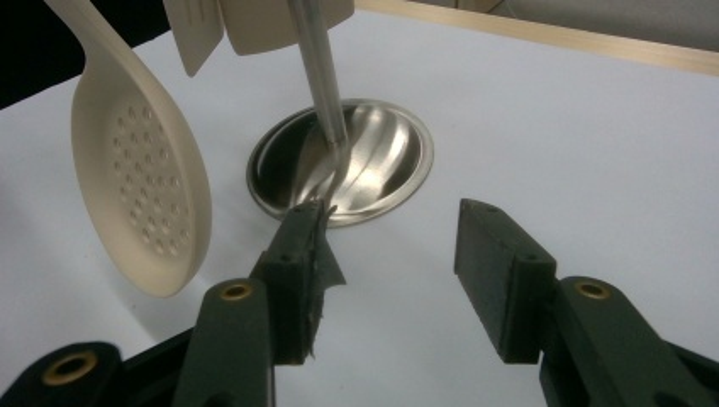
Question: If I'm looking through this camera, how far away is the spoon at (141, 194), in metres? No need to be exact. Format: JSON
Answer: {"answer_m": 0.19}

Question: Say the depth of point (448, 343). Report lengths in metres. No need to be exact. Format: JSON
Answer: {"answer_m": 0.19}

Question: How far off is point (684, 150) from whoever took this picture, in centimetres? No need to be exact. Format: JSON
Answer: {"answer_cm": 26}

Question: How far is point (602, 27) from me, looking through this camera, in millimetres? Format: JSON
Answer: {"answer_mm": 1604}

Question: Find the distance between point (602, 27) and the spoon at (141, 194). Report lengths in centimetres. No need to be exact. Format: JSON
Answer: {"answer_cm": 200}

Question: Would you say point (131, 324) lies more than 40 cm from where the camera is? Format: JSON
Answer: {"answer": false}

